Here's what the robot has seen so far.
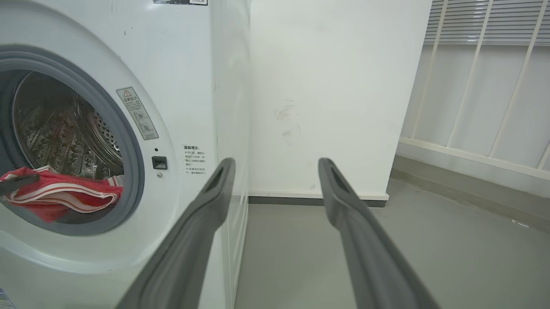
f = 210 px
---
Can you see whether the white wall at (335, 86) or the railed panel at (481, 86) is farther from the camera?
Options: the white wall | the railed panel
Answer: the railed panel
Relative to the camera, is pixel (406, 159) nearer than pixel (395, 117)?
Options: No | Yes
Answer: No
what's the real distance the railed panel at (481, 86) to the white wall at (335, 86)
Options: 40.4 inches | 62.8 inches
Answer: 40.4 inches
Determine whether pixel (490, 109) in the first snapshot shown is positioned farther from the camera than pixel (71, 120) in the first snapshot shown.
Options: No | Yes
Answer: Yes
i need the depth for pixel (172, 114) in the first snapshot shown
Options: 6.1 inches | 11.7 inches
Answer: 11.7 inches
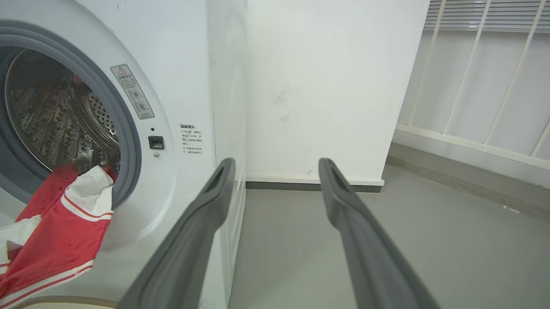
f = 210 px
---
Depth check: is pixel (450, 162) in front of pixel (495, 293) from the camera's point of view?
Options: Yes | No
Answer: No
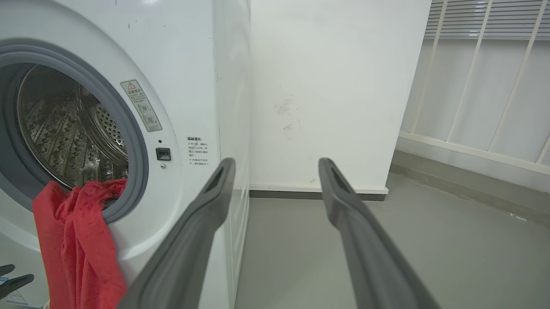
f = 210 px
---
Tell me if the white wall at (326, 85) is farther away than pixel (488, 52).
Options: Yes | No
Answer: No
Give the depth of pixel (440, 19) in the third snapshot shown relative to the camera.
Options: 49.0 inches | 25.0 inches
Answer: 49.0 inches
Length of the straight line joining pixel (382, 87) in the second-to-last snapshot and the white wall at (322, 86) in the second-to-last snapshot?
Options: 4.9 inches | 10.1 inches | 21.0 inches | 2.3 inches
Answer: 10.1 inches
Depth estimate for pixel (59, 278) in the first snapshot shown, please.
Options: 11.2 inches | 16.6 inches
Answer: 16.6 inches
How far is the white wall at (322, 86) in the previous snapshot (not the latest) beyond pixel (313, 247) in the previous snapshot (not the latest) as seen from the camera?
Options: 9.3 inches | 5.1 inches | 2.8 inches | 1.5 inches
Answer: 5.1 inches
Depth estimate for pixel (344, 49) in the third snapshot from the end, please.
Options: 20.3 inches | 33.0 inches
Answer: 33.0 inches
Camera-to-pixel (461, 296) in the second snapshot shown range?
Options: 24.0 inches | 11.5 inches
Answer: 24.0 inches
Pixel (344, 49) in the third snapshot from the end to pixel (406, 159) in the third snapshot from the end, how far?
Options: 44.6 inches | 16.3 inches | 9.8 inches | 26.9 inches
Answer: 44.6 inches
